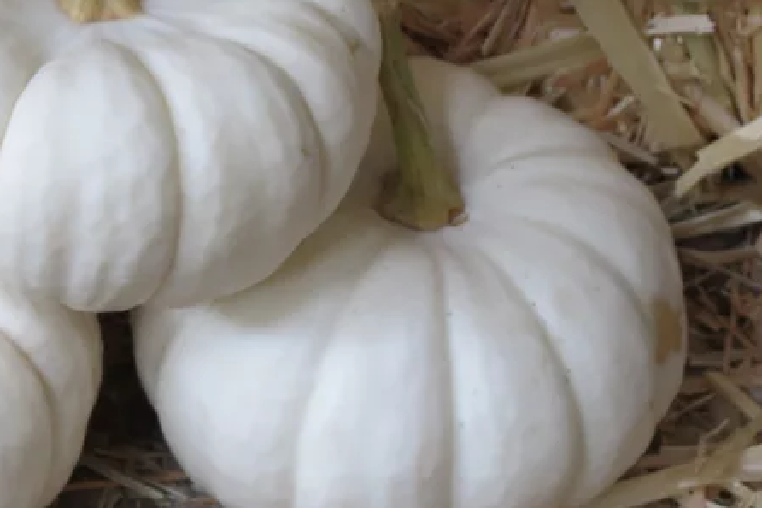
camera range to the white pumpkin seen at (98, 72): 13 inches
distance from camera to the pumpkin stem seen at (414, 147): 15 inches
